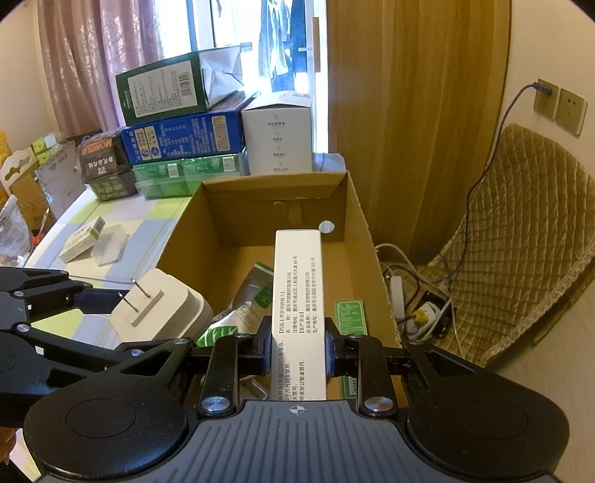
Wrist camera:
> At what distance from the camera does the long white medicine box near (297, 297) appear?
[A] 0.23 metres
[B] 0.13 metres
B
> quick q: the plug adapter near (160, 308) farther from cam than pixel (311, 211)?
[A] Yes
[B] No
B
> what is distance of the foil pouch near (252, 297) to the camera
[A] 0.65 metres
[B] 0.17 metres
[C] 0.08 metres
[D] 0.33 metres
D
